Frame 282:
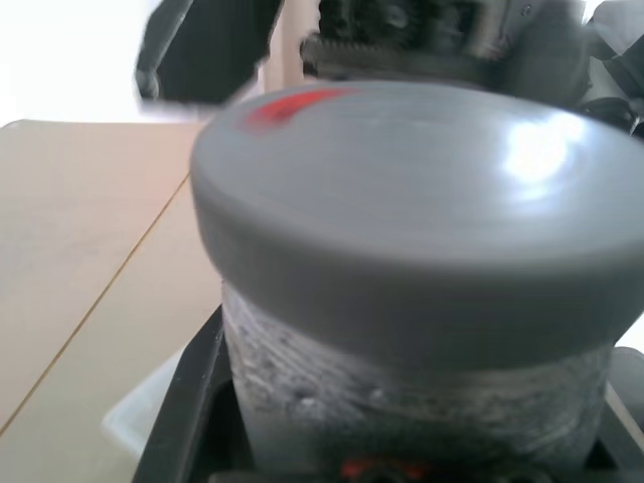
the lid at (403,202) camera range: 58 mm
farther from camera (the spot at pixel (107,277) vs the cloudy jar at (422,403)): The spot at pixel (107,277)
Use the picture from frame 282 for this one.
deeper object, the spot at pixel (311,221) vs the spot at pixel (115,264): The spot at pixel (115,264)
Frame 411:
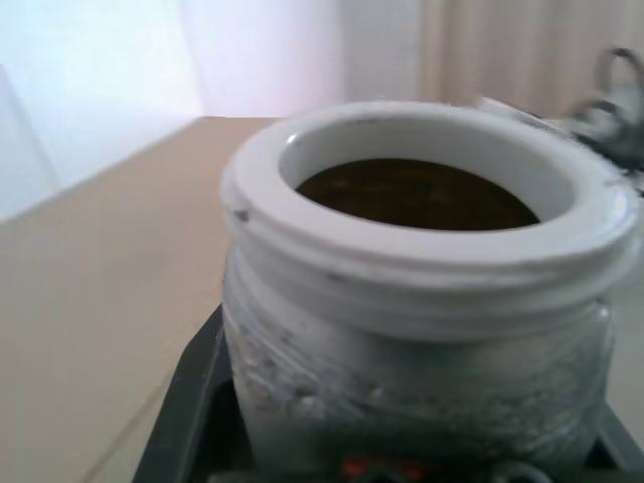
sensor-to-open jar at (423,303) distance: 56 mm
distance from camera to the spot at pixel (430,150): 67 mm
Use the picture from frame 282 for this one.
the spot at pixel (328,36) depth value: 111 mm
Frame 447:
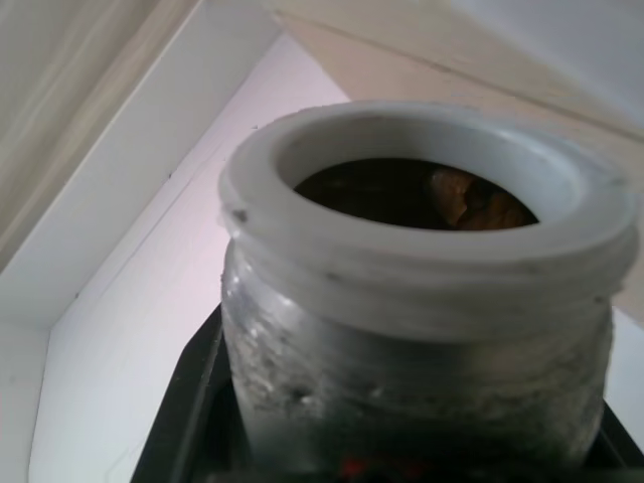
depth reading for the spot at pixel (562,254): 63 mm
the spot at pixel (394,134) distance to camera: 68 mm
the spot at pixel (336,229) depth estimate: 65 mm
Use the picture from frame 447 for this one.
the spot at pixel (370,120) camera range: 66 mm
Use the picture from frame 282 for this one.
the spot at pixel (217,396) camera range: 67 mm
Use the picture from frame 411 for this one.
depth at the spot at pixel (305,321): 61 mm
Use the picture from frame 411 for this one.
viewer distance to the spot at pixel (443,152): 67 mm
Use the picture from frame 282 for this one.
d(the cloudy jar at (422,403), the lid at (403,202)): 29 mm
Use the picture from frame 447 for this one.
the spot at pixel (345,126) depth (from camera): 66 mm
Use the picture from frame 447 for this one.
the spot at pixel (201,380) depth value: 67 mm
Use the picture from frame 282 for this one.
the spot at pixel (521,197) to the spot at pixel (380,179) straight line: 21 mm
